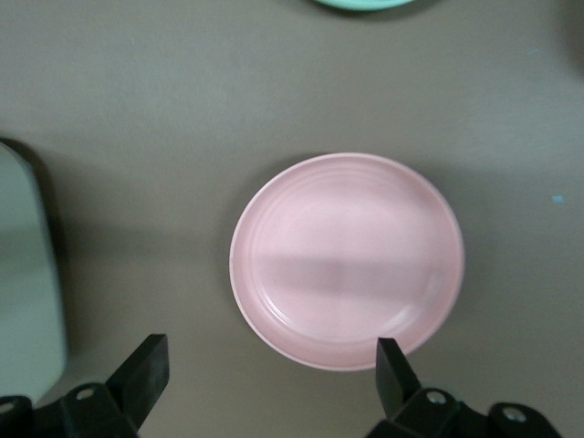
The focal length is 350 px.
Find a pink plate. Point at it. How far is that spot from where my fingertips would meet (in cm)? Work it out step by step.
Where the fingertips would meet: pixel (272, 356), depth ≈ 16.4 cm
Pink plate: pixel (348, 255), depth ≈ 31.9 cm
Forward = object depth − fingertip depth = 31.9 − 16.4 = 15.5 cm
Right of the fingertips ≈ 5.8 cm
Down from the fingertips ≈ -3.3 cm
Straight-line distance = √(forward² + right² + down²) = √(15.5² + 5.8² + (-3.3)²) = 16.9 cm
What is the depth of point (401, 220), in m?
0.31
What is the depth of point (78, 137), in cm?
29.8
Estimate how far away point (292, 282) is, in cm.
32.7
